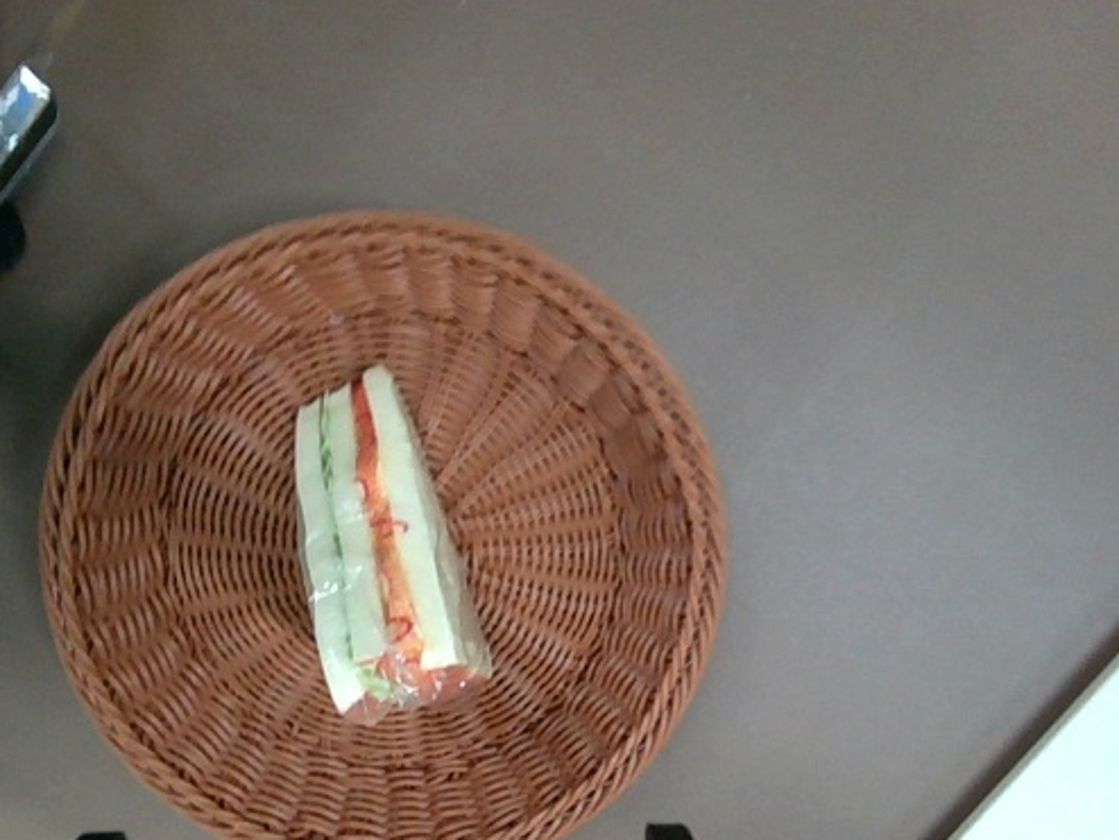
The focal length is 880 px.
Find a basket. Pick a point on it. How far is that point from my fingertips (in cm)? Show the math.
Where the fingertips would meet: pixel (441, 833), depth ≈ 16.3 cm
Basket: pixel (184, 358), depth ≈ 37.7 cm
Forward = object depth − fingertip depth = 37.7 − 16.3 = 21.4 cm
Right of the fingertips ≈ -12.7 cm
Down from the fingertips ≈ -13.6 cm
Distance = √(forward² + right² + down²) = √(21.4² + (-12.7)² + (-13.6)²) = 28.4 cm
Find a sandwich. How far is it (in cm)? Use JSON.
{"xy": [379, 544], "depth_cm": 33.2}
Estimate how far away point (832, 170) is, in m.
0.402
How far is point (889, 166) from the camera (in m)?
0.402
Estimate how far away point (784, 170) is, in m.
0.401
